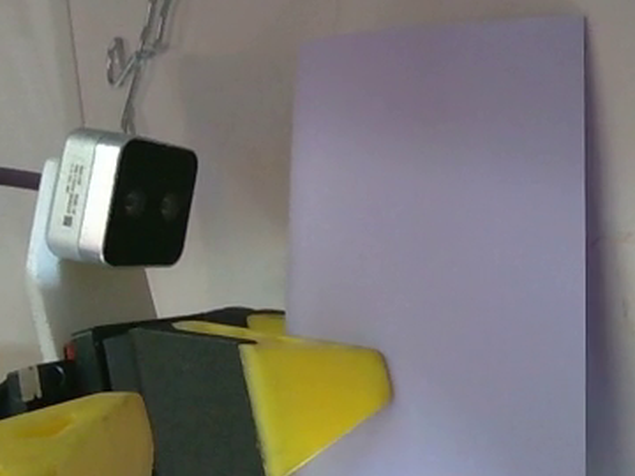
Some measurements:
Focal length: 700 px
Projected onto the approach axis, the distance from the fingertips to the paper at (438, 152) comes to 11.4 cm.
